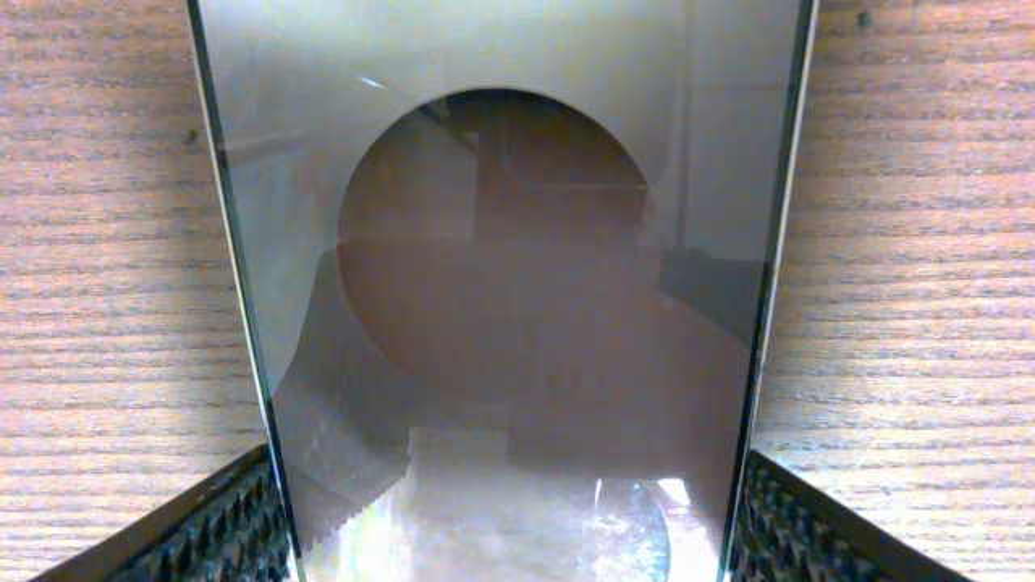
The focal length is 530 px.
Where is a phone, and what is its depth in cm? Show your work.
Pixel: (505, 164)
Edges: (240, 291), (772, 291)
Apparent size = 772 − 240 = 532 px
Physical size ≈ 8.0 cm
Distance from the camera = focal length × physical size ÷ apparent size = 530 × 8.0 ÷ 532 = 8.0 cm
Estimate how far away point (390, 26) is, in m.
0.07
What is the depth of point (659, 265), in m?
0.08
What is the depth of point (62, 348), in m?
0.09
